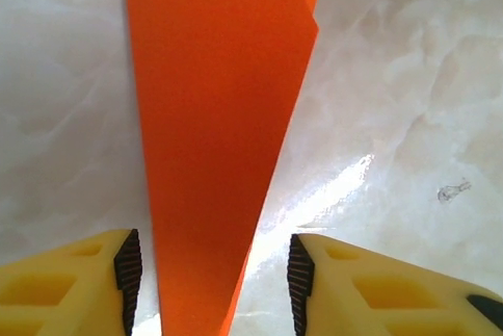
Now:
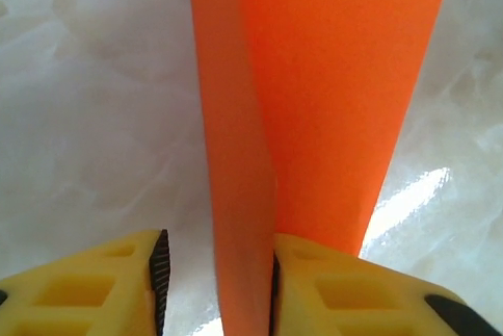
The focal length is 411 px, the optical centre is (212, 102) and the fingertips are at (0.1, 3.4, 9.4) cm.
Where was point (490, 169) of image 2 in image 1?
[393, 97]
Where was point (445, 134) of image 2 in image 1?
[354, 65]
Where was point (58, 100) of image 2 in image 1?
out of view
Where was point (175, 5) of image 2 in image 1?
out of view
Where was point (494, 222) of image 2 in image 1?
[398, 147]
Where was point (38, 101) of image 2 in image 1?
out of view
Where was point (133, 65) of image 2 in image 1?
out of view
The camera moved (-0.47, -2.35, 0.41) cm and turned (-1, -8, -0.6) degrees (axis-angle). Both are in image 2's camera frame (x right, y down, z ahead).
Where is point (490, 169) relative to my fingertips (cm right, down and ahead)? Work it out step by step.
Same point in image 1: (393, 97)
Lens distortion: small
With the camera's turn undone = (393, 97) rotated by (1, 8, 0.6) degrees = (467, 92)
Shift in y = 92 - 169 = -77 px
Pixels from centre = 92 - 102 = -10 px
Depth = (focal length * move down - pixels from centre * move ahead) / shift = (411 * (-2.35) - (-10) * 0.41) / (-77) = (-965.85 - (-4.1)) / (-77) = -961.75 / (-77) = 12.5 cm
Right of the camera ~ 8.6 cm
Down from the camera ~ 2.1 cm
From the fingertips = (right, down, depth) - fingertips = (8.6, 2.1, 12.5) - (0.1, 3.4, 9.4) = (8.5, -1.3, 3.1) cm
Would closing now pinch that exact spot? no
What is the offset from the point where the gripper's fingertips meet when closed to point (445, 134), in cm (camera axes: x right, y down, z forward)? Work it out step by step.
Same point in image 1: (354, 65)
Lens distortion: small
With the camera's turn undone = (354, 65) rotated by (1, 8, 0.6) degrees = (423, 57)
Shift in y = 57 - 134 = -77 px
Pixels from centre = 57 - 102 = -45 px
Depth = (focal length * move down - pixels from centre * move ahead) / shift = (411 * (-2.35) - (-45) * 0.41) / (-77) = (-965.85 - (-18.45)) / (-77) = -947.4 / (-77) = 12.3 cm
Right of the camera = (x - centre x) * depth / focal length = (445 - 212) * 12.3 / 411 = 7.0 cm
Down from the camera = (y - centre y) * depth / focal length = (134 - 102) * 12.3 / 411 = 1.0 cm
From the fingertips = (right, down, depth) - fingertips = (7.0, 1.0, 12.3) - (0.1, 3.4, 9.4) = (6.9, -2.4, 2.9) cm
Would closing now pinch that exact spot? no
